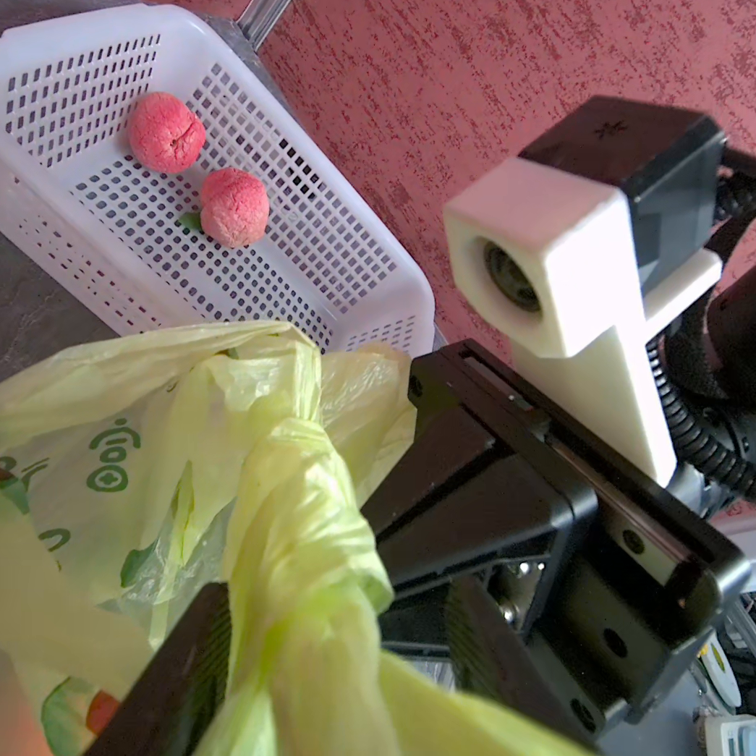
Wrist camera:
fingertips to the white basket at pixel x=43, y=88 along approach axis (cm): 28.0
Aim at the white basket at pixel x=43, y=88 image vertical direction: up
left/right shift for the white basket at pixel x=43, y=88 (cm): 18.9 to the left
